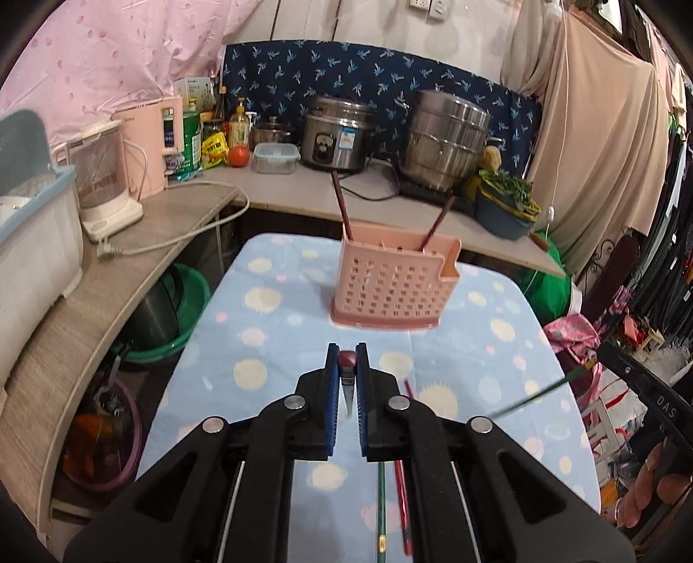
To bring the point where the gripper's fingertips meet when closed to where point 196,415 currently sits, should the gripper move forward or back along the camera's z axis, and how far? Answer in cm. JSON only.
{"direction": "forward", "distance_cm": 12.4}

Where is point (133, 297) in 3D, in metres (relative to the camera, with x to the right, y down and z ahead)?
(-0.302, 0.023, 0.286)

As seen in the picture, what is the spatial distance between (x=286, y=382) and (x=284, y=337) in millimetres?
76

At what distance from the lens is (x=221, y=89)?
29.79 inches

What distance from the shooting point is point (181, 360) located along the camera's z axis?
30.7cm

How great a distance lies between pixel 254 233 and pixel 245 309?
438 mm

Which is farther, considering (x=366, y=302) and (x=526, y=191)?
(x=526, y=191)

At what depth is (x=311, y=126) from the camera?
77.4 cm

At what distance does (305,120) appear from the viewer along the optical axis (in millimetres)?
785

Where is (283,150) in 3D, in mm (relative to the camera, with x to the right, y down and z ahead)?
(-210, -433, 790)

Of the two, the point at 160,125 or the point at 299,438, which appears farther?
the point at 160,125

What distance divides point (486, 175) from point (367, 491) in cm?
91.0

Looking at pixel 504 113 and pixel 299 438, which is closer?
pixel 299 438

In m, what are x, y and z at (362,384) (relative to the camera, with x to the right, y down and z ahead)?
(0.005, 0.038, 0.093)

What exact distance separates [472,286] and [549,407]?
32.1 centimetres

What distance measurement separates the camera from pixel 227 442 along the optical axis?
6.1cm

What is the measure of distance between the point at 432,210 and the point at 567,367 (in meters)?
0.875

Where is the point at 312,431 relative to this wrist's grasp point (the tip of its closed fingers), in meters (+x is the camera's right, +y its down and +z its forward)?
(-0.010, 0.010, -0.060)

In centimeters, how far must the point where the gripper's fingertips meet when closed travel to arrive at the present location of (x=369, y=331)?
28.8

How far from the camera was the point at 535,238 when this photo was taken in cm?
82.9

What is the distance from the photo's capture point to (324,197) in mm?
697

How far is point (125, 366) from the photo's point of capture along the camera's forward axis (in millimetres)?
482

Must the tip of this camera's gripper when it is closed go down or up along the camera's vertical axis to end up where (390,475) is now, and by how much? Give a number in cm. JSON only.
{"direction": "down", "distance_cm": 18.8}

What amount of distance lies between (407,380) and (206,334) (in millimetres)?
299

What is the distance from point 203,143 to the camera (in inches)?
30.54

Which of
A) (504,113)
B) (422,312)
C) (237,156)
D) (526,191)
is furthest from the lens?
(504,113)

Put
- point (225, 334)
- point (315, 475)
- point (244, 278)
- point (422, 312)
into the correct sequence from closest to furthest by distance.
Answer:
point (315, 475) < point (225, 334) < point (422, 312) < point (244, 278)
